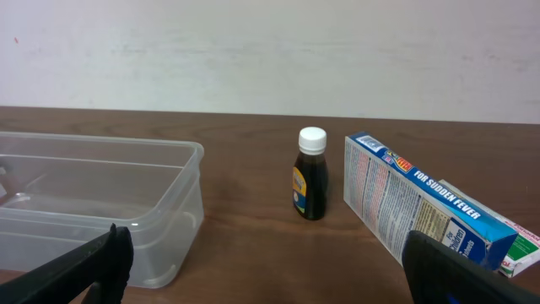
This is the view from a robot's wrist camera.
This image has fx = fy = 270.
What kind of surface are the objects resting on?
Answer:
A brown wooden tabletop
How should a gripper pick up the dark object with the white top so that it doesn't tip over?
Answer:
Grip its body gently, keeping it upright
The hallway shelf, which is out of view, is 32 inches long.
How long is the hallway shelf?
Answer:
The hallway shelf is 32 inches long.
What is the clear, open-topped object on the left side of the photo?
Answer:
A plastic container
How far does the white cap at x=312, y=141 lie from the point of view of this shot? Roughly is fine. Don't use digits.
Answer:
Twenty-nine centimetres
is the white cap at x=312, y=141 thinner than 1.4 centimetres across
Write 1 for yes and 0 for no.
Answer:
0
